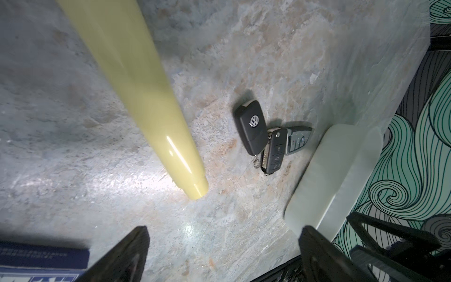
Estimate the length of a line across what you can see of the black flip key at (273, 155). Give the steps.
True size: about 6.4 cm
Opposite edges: (269, 174), (279, 127)
Apparent size = sqrt((279 - 269)^2 + (174 - 127)^2) = 48 px
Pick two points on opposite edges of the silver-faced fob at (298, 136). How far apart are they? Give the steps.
True size: about 3.8 cm
Opposite edges: (298, 151), (299, 126)
Apparent size = sqrt((299 - 298)^2 + (151 - 126)^2) = 25 px
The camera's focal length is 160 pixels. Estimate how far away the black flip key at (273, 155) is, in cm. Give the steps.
Distance = focal length * true size / apparent size = 160 * 6.4 / 48 = 21.3 cm
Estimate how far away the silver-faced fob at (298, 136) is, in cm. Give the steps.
Distance = focal length * true size / apparent size = 160 * 3.8 / 25 = 24.3 cm
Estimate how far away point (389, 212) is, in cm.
58.5
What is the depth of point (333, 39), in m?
0.231
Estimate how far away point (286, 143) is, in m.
0.226
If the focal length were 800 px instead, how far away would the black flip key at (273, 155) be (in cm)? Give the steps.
Distance = focal length * true size / apparent size = 800 * 6.4 / 48 = 106.7 cm
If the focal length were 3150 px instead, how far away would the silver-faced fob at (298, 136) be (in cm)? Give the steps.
Distance = focal length * true size / apparent size = 3150 * 3.8 / 25 = 478.8 cm
